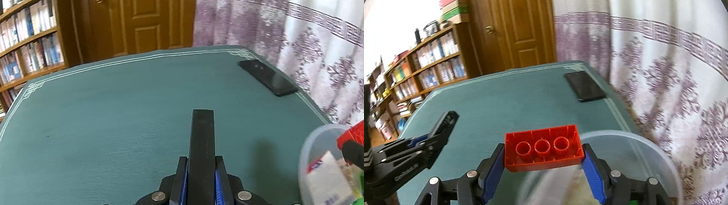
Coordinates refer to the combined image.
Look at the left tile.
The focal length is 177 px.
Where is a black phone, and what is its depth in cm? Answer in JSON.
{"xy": [268, 77], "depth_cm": 40.5}
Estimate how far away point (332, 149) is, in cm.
24.2
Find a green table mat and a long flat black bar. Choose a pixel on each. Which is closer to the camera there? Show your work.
Green table mat: at (101, 126), depth ≈ 26.4 cm
Long flat black bar: at (202, 155), depth ≈ 11.1 cm
Depths: 11.1 < 26.4
Closer to the camera: long flat black bar
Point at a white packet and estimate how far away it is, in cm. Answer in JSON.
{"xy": [328, 189], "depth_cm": 14.5}
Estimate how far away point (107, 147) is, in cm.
23.5
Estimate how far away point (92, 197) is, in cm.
17.4
